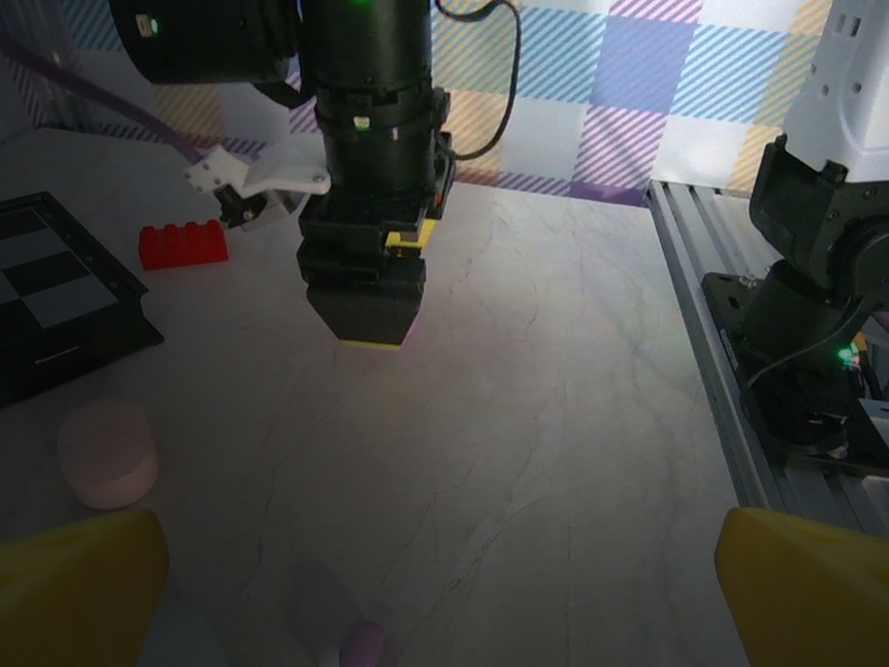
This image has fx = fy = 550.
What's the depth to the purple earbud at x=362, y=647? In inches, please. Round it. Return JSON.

{"result_in": 8}

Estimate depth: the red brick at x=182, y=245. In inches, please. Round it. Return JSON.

{"result_in": 17}

